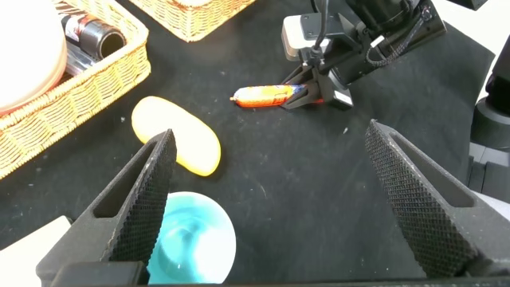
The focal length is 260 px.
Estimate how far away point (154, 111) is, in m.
0.294
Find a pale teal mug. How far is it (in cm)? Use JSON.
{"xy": [194, 252], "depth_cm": 26.8}
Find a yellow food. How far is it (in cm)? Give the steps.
Location: (158, 115)
Edges: (134, 108), (219, 159)
Span in pixels = sqrt((219 - 134)**2 + (159 - 108)**2) = 99 px
Actual span ~ 11.4 cm
Distance = focal length * actual span / span in pixels = 260 * 11.4 / 99 = 29.9 cm
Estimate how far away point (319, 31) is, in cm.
28.6
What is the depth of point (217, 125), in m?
0.349
